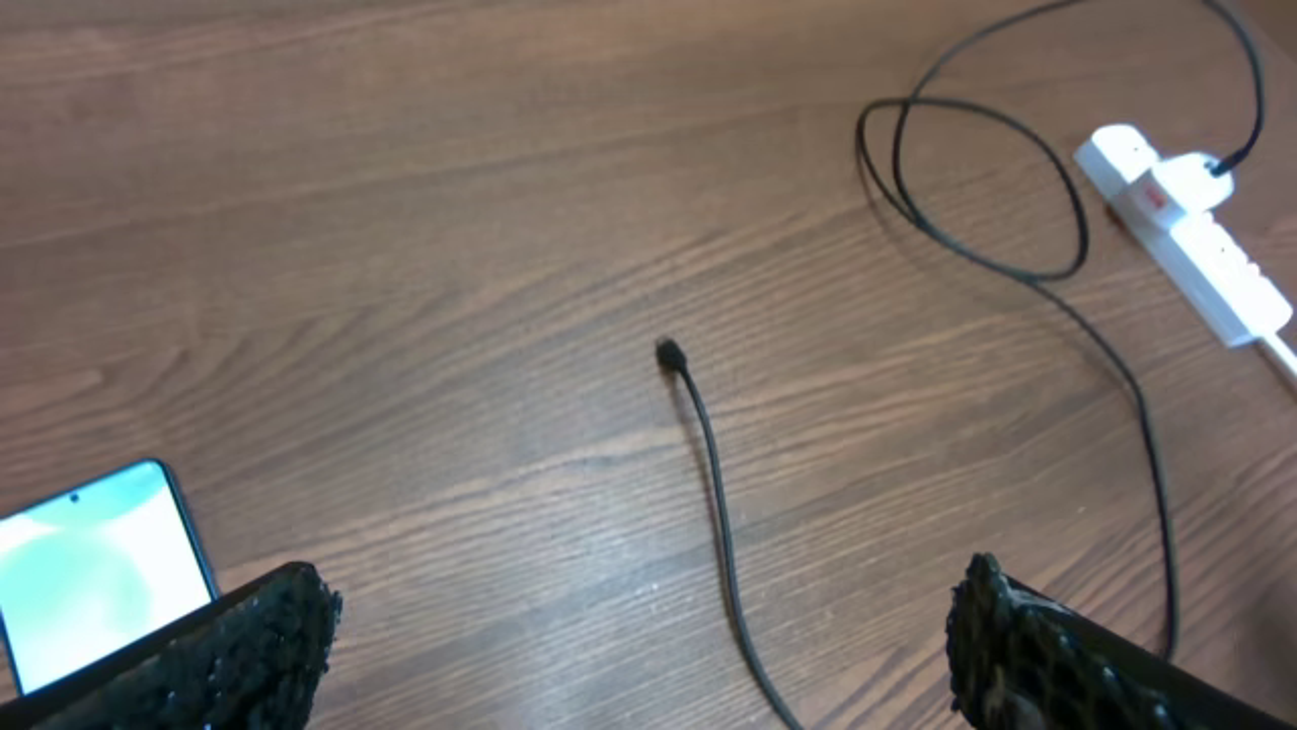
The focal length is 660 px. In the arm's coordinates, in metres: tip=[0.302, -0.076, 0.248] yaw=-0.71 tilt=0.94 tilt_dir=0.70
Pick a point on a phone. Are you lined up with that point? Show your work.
Phone: at (106, 574)
Going straight down, the gripper lands at: (537, 667)
Offset right in the picture ≈ -0.195 m
Offset up in the picture ≈ 0.035 m
Picture right, in the arm's axes = (cos(yaw), sin(yaw)) = (cos(-0.71), sin(-0.71)) = (0.758, -0.652)
Picture up, in the arm's axes = (-sin(yaw), cos(yaw)) = (0.652, 0.758)
Move = offset right · picture right + offset up · picture up = -0.195 · (0.758, -0.652) + 0.035 · (0.652, 0.758) = (-0.125, 0.154) m
Goal = tip + move = (0.302, -0.076) + (-0.125, 0.154) = (0.177, 0.078) m
Length of the move = √((-0.125)² + 0.154²) = 0.198 m
Lined up (within 0.02 m)? 0.198 ≥ 0.02, so no
